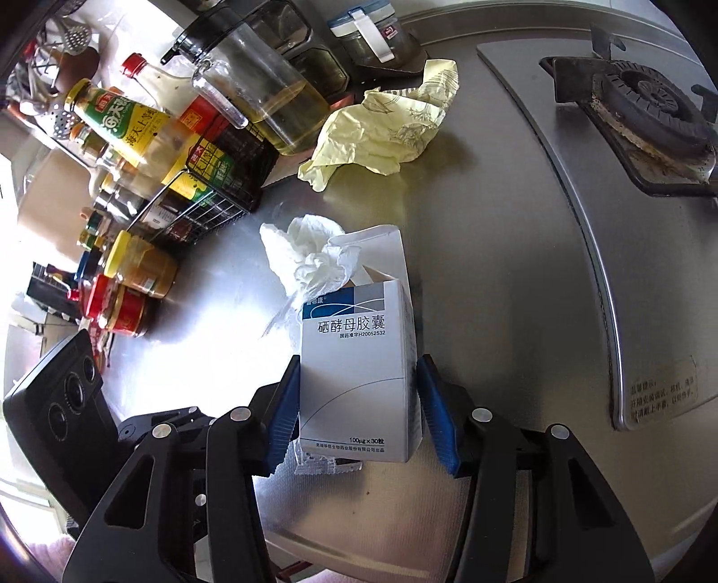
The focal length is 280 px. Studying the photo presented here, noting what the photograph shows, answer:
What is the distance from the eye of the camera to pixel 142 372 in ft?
1.029

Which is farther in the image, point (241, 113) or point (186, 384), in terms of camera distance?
point (186, 384)

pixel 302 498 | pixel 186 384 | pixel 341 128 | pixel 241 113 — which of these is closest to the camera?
pixel 302 498

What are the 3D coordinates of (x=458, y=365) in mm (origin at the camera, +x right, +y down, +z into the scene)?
(51, 36, 130)

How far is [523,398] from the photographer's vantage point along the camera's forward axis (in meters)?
0.108

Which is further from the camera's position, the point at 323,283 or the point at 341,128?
the point at 341,128

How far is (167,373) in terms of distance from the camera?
26.8cm

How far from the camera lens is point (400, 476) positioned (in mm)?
122

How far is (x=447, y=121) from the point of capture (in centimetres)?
19.1

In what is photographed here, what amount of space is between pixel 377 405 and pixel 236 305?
0.185 metres

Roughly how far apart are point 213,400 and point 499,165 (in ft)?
0.965

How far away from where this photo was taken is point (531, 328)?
0.386 feet

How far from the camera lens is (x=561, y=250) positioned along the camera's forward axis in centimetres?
12.0

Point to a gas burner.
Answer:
(646,111)

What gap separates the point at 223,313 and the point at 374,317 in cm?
19.3

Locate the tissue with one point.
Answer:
(309,260)

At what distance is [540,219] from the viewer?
0.131m

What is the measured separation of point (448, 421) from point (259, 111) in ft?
0.925

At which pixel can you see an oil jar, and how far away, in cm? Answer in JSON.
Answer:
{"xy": [269, 98], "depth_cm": 20.2}

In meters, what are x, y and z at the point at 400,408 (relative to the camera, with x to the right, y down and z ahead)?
(0.015, 0.040, 0.091)
